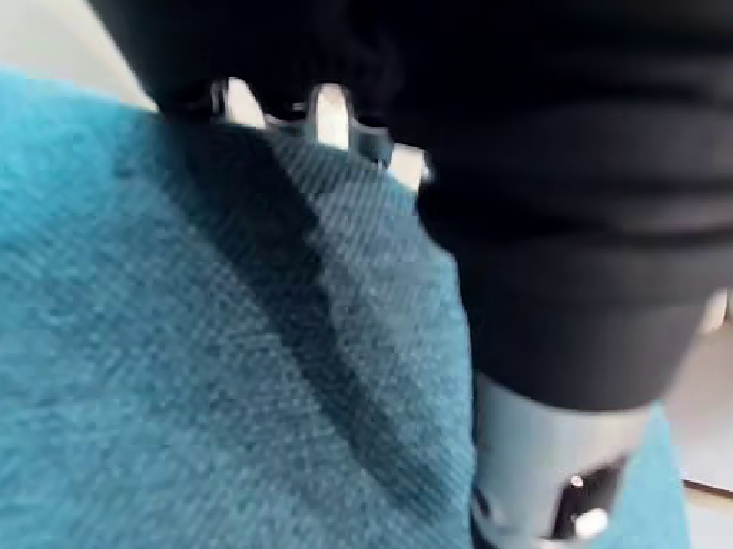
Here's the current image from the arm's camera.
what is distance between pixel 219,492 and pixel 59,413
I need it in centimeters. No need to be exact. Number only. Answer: 4
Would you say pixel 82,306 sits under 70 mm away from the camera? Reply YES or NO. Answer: NO.
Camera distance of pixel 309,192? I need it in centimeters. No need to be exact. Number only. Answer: 12
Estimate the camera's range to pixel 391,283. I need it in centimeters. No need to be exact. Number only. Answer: 12
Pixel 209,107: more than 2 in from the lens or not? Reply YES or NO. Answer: YES.
